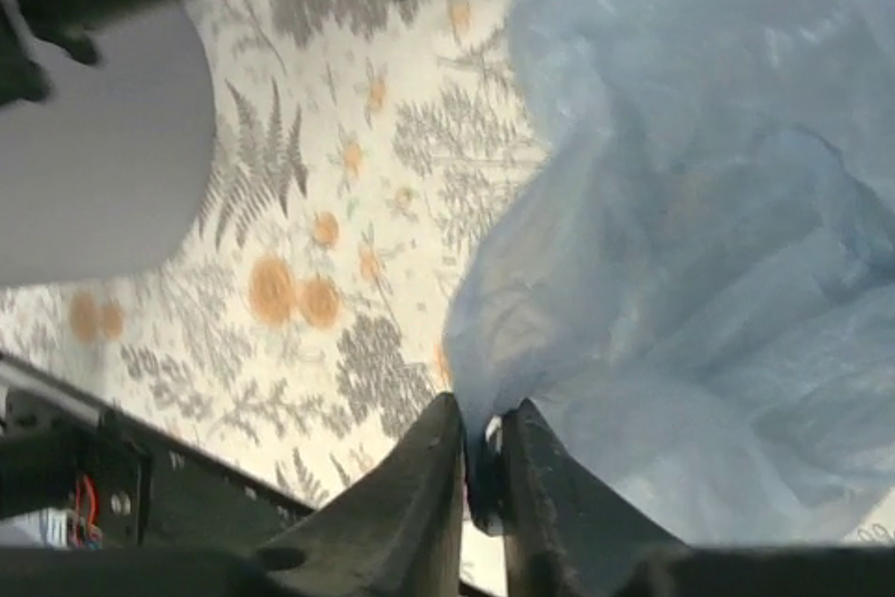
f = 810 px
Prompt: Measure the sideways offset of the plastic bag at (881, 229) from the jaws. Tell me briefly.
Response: Just about 4.5 inches to the right.

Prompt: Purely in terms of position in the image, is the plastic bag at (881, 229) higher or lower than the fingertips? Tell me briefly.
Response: The plastic bag at (881, 229) is higher in the image.

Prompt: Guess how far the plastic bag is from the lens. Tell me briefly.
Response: 9.1 inches, roughly.

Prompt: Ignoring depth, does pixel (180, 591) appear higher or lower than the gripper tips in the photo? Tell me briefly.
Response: In the photo, pixel (180, 591) appears lower than the gripper tips.

